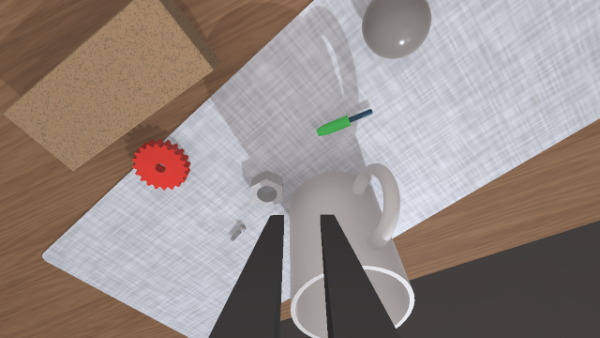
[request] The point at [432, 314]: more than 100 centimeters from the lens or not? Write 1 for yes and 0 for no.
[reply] 0
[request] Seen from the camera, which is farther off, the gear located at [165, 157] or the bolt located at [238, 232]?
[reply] bolt
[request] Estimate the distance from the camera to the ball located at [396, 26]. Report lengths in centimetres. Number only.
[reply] 17.7
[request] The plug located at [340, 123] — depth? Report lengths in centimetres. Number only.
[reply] 24.0
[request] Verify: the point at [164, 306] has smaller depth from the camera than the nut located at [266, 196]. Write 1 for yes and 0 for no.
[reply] 0
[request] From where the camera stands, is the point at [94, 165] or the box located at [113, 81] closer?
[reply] box located at [113, 81]
